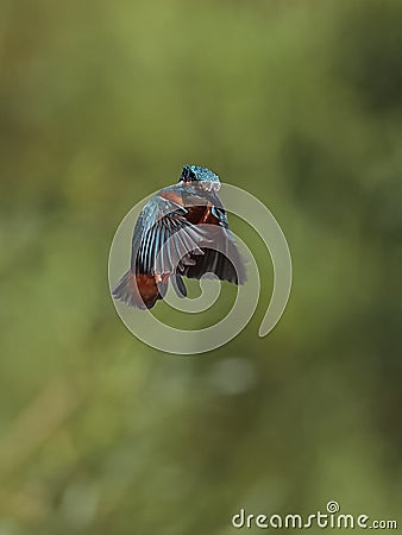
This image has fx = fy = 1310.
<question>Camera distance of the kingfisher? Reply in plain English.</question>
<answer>The kingfisher sits about 94.6 cm away.</answer>
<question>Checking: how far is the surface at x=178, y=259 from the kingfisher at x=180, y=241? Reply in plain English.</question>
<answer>Approximately 1.8 cm.</answer>
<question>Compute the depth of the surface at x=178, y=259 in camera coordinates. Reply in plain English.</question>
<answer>Somewhere near 93.3 cm.</answer>
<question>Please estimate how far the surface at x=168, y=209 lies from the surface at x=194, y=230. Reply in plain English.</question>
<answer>I get 5.8 cm.</answer>
